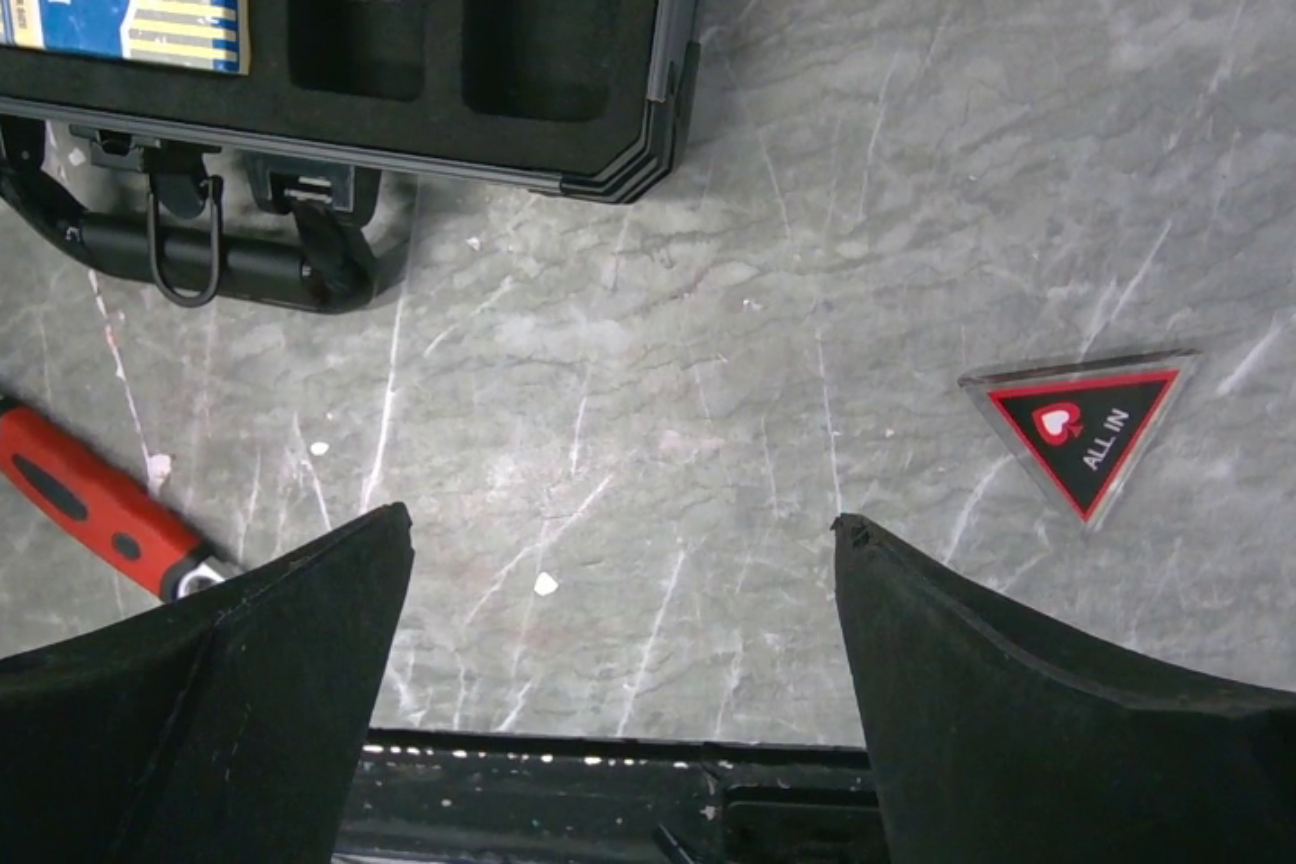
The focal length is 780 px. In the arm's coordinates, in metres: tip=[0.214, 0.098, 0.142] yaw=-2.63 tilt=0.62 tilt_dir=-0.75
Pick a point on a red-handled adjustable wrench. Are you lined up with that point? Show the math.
Red-handled adjustable wrench: at (89, 495)
Where the gripper would land if lowered straight down: (712, 376)
Gap right in the image ≈ -0.259 m
Gap up in the image ≈ -0.057 m
Image right, in the arm's axes = (cos(yaw), sin(yaw)) = (cos(-2.63), sin(-2.63)) = (-0.872, -0.490)
Image up, in the arm's axes = (-sin(yaw), cos(yaw)) = (0.490, -0.872)
Move = gap right × image right + gap up × image up = -0.259 × (-0.872, -0.490) + (-0.057) × (0.490, -0.872) = (0.198, 0.177) m
Goal = tip + move = (0.214, 0.098) + (0.198, 0.177) = (0.412, 0.275) m
Distance to move = √(0.198² + 0.177²) = 0.266 m
Lined up (within 0.02 m)? 0.266 ≥ 0.02, so no
